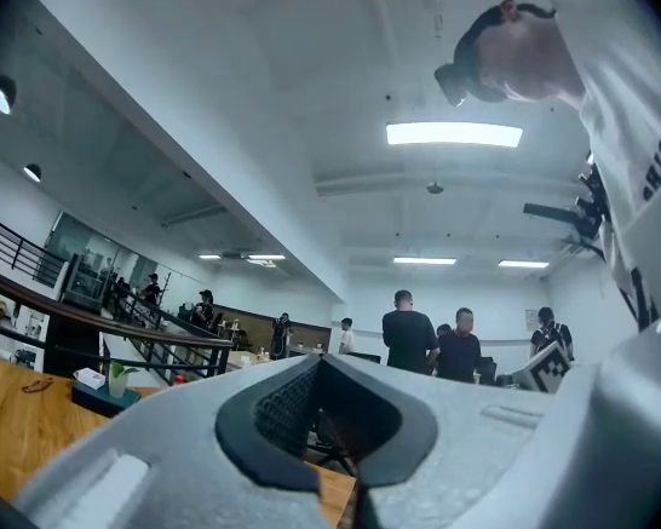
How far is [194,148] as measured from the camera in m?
0.99

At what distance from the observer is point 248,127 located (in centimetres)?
147.7

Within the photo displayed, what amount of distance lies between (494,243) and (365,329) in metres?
3.75

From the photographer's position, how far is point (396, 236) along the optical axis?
153.73 inches

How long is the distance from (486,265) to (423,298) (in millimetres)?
1980

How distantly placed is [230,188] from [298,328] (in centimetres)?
458.0

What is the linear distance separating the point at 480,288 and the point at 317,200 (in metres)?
4.60

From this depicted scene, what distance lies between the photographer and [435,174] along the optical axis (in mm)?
2276

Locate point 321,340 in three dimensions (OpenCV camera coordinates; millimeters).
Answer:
(-247, 2139, 4877)

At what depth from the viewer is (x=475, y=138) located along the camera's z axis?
3.728 ft

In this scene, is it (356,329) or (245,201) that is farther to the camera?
(356,329)

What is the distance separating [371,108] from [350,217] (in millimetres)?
2047

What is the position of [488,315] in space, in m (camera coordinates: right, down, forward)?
(4.067, 1.293, 3.797)

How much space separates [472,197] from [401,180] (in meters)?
1.33

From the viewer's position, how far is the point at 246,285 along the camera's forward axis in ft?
20.06

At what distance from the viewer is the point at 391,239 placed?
402.5 centimetres

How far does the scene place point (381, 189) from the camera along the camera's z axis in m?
2.64

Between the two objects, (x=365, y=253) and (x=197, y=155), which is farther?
(x=365, y=253)

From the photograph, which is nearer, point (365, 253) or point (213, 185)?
point (213, 185)

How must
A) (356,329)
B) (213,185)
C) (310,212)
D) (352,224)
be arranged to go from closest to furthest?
(213,185) → (310,212) → (352,224) → (356,329)

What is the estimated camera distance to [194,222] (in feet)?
14.75

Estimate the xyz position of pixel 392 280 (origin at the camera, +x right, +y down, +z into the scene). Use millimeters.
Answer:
(1685, 424, 4802)

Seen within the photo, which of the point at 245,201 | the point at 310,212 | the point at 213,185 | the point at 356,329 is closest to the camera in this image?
the point at 213,185
